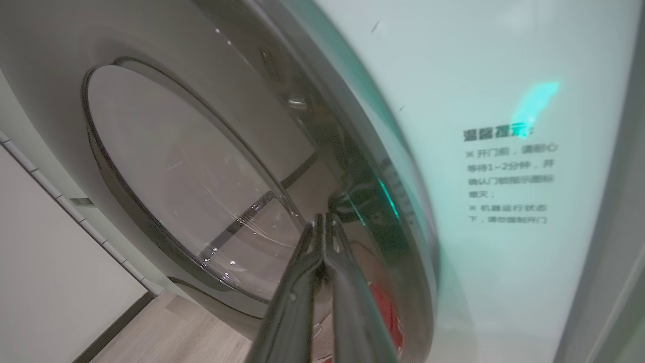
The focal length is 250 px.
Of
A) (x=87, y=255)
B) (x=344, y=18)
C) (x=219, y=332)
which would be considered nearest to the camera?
(x=344, y=18)

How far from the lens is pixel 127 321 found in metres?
1.00

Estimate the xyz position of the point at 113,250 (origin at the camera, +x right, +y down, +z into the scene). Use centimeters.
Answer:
(-83.7, 19.1, 95.2)

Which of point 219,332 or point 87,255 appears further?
point 87,255

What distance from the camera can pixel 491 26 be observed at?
0.278ft

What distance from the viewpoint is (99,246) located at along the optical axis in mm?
913

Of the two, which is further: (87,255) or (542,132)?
(87,255)

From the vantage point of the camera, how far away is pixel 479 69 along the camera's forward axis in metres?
0.09

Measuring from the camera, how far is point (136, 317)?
1.01 metres

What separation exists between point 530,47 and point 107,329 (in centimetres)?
139.2

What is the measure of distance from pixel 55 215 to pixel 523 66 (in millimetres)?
1227

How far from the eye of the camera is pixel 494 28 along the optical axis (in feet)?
0.28

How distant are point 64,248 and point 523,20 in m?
1.26

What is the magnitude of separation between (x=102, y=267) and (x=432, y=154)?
4.091 ft

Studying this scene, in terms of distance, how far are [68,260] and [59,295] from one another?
12.5 centimetres

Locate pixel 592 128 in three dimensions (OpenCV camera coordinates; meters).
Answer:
(0.104, -0.029, 0.090)

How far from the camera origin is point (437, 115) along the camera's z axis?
0.11 meters

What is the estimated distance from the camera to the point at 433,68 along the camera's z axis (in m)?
0.10

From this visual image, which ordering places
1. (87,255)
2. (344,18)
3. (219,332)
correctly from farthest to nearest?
(87,255)
(219,332)
(344,18)

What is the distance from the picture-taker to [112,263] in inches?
37.49

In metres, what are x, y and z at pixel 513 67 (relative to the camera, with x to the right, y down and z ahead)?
(0.071, -0.051, 0.089)

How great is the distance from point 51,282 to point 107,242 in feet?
0.67
